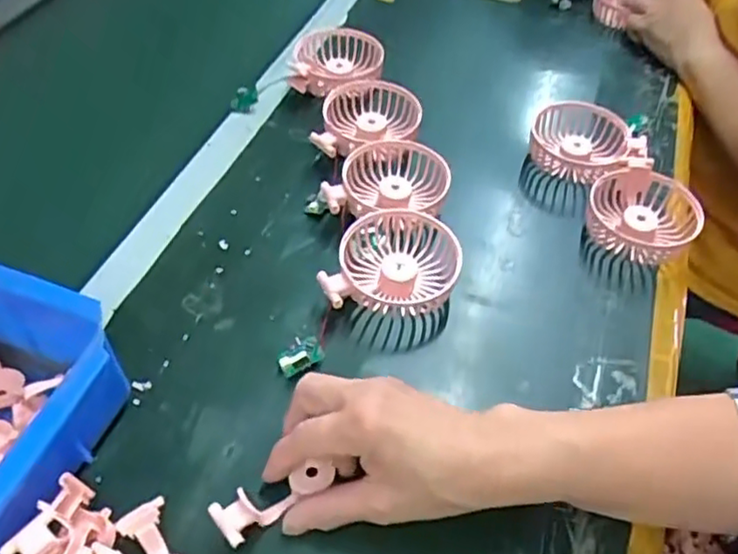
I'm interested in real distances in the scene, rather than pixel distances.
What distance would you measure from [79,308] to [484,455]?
0.828 feet

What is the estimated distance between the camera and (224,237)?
53.8 centimetres

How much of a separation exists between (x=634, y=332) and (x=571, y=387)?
72 mm

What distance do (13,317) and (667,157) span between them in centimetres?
56.0

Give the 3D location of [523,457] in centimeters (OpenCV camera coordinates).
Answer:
(8.4, 9.7, 35.6)

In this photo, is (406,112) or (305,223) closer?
(305,223)

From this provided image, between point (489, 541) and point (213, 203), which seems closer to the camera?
point (489, 541)

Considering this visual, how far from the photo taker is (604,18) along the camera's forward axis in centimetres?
81.2

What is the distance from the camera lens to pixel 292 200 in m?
0.563

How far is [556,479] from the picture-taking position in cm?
36.0

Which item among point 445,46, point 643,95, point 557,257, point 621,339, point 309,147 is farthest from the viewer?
point 445,46

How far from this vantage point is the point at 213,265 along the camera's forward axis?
522 millimetres

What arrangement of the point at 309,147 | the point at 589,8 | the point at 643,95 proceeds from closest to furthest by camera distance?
the point at 309,147
the point at 643,95
the point at 589,8

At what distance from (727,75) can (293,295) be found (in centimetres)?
51.9

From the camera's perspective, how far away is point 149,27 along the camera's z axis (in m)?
0.794

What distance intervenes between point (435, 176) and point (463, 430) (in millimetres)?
258

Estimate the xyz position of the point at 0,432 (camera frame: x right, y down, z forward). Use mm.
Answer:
(-225, 95, 411)

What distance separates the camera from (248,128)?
63.1cm

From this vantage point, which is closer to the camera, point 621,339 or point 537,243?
point 621,339

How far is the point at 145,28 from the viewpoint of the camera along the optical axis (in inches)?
31.41

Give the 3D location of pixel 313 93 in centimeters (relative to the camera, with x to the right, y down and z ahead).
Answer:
(-5.3, -17.9, 64.5)

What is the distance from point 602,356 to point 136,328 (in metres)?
0.334

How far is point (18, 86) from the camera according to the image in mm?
892
